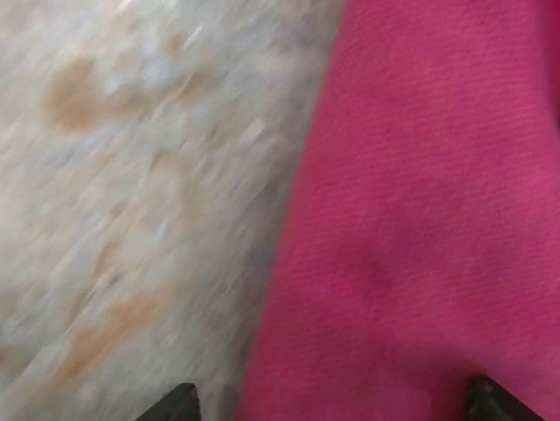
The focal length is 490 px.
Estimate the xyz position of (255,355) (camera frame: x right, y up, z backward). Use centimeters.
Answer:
(-0.5, -2.9, -9.6)

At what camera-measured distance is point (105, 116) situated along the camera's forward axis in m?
0.090

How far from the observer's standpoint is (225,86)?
0.320 feet

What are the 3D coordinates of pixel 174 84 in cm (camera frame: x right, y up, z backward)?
(-2.0, 2.4, -9.4)

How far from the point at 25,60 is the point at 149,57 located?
0.065 feet

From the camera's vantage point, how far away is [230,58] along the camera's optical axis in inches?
3.84

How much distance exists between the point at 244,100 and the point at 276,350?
0.050 metres

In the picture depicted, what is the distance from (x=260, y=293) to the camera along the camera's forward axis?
4.10 inches

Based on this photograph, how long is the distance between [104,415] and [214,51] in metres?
0.073

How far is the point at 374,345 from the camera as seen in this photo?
3.65 inches

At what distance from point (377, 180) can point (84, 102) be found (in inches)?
2.12

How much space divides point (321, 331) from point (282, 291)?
0.011 metres

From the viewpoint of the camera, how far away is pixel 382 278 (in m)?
0.092

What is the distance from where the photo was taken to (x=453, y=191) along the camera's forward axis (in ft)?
0.298

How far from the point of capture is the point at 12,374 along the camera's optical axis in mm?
87

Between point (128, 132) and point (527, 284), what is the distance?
0.271 ft

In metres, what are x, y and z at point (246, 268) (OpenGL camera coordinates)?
(-0.007, -0.012, -0.102)

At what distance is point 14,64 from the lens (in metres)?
0.084
